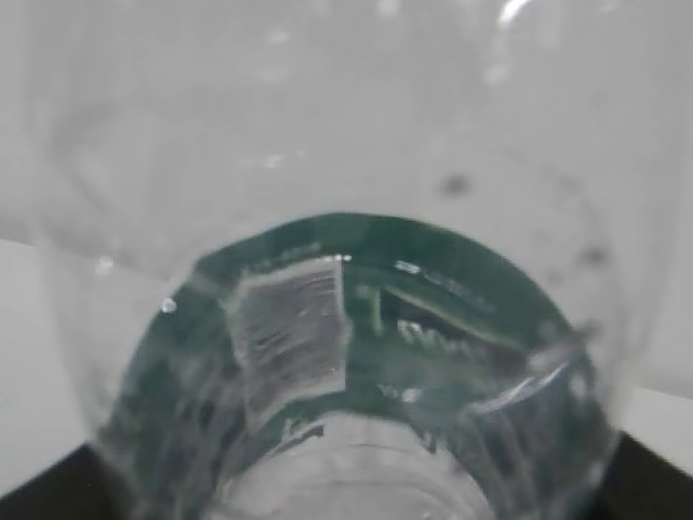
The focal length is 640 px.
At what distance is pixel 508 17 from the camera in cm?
31.7

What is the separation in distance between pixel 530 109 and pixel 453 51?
5.1 centimetres

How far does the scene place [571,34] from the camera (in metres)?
0.314

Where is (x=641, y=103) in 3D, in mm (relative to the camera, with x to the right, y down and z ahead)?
(149, -80, 323)

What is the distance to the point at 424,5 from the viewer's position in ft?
1.064

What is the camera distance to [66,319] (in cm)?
36.8

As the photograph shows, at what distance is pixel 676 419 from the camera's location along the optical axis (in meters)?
0.353

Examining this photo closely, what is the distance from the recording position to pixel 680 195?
343 mm

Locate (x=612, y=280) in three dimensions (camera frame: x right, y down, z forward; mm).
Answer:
(152, 12, 369)

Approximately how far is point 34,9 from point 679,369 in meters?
0.434

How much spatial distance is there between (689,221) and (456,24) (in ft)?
0.545

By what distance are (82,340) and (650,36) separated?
32.9 cm

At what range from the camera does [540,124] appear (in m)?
0.341

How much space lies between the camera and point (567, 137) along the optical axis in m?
0.340

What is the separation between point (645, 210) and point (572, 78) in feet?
0.281

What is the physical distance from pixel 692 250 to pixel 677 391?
85 millimetres

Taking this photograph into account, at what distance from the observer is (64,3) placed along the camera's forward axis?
0.357m

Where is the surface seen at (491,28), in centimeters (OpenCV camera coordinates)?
(7.4, -11.8, 32.2)
